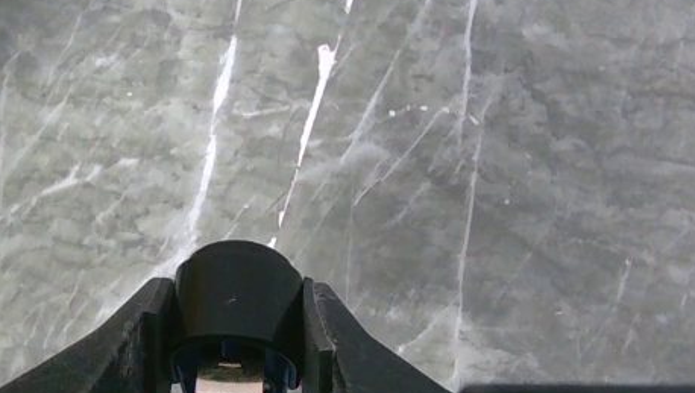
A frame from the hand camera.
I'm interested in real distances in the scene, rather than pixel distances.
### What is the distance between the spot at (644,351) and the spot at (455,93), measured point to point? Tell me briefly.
Somewhere around 12.8cm.

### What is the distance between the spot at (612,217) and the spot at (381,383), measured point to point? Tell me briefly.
Somewhere around 22.1cm.

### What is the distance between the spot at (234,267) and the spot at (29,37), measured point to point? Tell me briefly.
Somewhere around 19.8cm.

